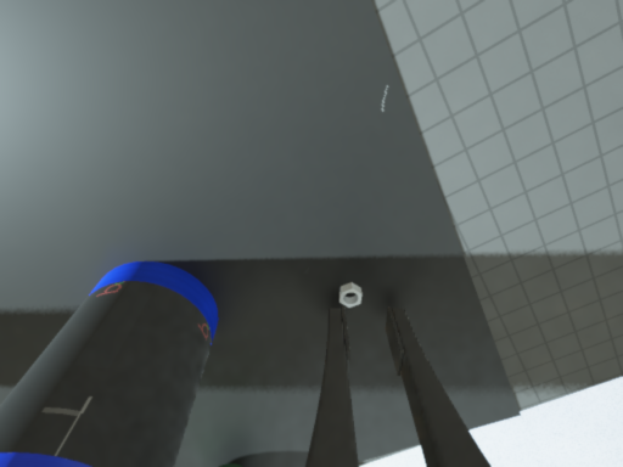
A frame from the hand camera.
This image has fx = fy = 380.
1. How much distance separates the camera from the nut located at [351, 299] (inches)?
about 7.1 inches
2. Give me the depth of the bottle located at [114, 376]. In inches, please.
about 4.7 inches
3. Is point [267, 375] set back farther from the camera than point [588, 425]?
no
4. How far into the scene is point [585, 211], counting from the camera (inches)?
about 6.4 inches
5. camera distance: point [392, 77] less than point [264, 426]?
yes
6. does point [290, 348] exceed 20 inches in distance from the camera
no
